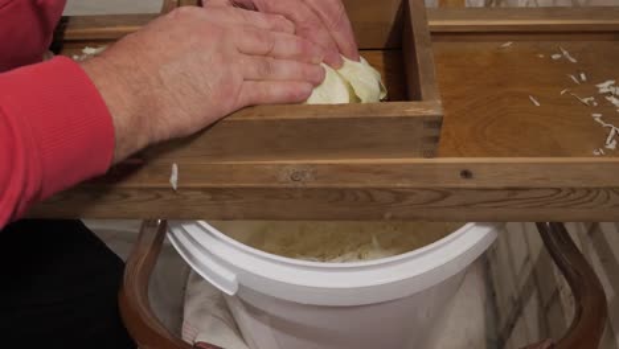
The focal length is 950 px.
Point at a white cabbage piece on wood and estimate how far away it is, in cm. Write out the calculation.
Position in the image: (349, 85)
Edges: (312, 91), (381, 79)
Span in the image = √((381 − 312)² + (91 − 79)²) = 70 px
Real span ≈ 6.0 cm
Depth = focal length × real span ÷ span in the image = 950 × 6.0 ÷ 70 = 81.4 cm
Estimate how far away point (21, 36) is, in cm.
77.9
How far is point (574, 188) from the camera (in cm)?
74.8
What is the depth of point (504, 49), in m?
0.861
